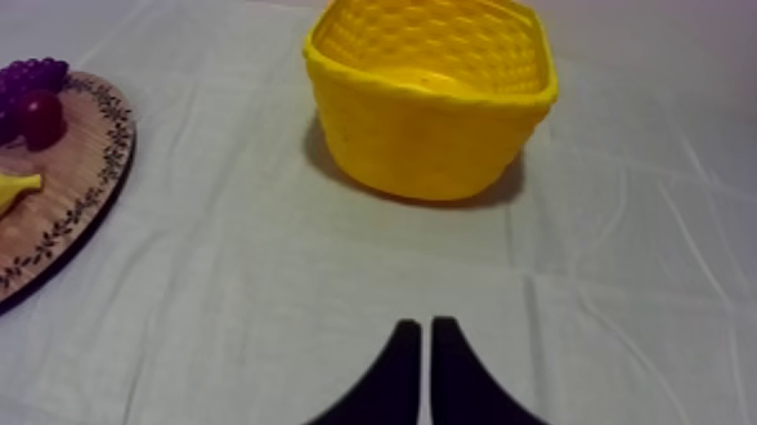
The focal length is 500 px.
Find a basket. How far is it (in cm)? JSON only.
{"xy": [431, 95], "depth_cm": 28.8}
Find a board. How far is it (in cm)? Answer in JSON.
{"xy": [71, 193], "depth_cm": 29.3}
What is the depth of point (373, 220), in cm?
35.5
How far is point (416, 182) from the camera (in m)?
0.35
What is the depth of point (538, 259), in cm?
36.7
